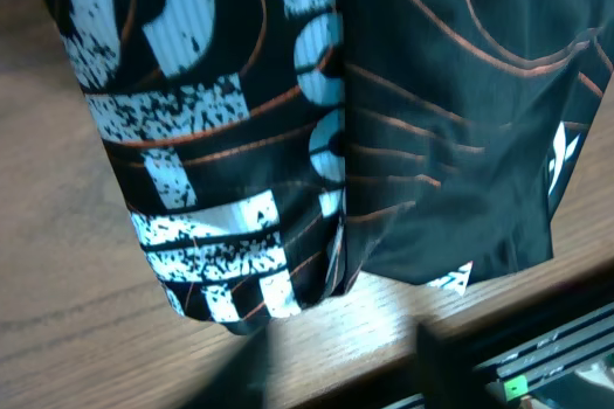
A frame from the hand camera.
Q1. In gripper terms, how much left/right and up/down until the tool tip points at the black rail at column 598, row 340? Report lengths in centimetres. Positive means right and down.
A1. +15.9, +10.9

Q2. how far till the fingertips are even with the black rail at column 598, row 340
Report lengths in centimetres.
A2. 10.1

